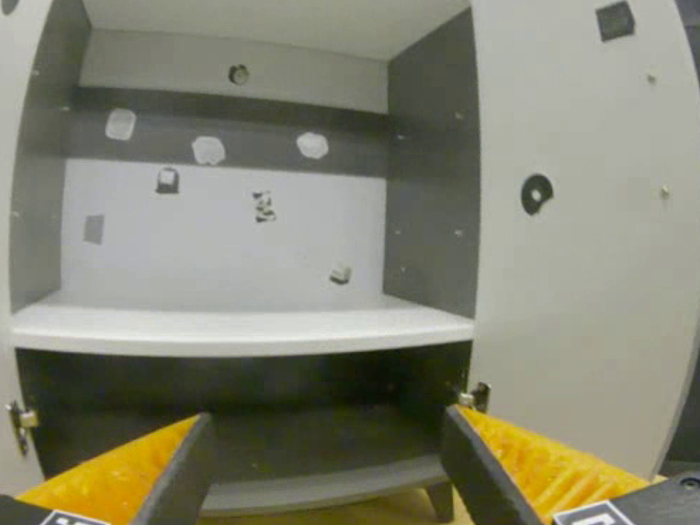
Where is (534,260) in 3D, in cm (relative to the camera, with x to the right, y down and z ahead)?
(16.9, 0.1, 39.2)

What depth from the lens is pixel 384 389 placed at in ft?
2.20

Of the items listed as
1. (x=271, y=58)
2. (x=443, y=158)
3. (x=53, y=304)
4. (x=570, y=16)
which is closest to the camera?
(x=570, y=16)

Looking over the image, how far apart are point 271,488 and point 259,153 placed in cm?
49.4

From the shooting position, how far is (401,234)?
65.6cm

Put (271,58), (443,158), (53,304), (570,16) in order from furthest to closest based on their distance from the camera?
(271,58) → (443,158) → (53,304) → (570,16)

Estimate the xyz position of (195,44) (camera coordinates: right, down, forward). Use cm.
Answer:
(-22.6, -35.7, 56.3)

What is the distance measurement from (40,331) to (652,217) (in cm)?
47.9

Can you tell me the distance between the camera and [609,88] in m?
0.29

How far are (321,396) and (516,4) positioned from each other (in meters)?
0.65

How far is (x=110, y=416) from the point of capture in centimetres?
52.5

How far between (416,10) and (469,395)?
533 mm

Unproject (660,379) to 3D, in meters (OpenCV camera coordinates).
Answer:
(0.223, 0.102, 0.262)

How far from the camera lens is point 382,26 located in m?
0.55

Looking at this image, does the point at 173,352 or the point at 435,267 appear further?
the point at 435,267

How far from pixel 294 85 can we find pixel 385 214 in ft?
0.88

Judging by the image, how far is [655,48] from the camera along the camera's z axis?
0.24 metres

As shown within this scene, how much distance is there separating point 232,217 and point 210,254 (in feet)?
0.22

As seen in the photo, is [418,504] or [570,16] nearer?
[570,16]

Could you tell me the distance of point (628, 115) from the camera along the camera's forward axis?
11.11 inches

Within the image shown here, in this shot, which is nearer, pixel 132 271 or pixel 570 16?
pixel 570 16

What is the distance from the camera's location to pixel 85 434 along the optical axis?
45.8 cm

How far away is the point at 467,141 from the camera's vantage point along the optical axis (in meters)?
0.49
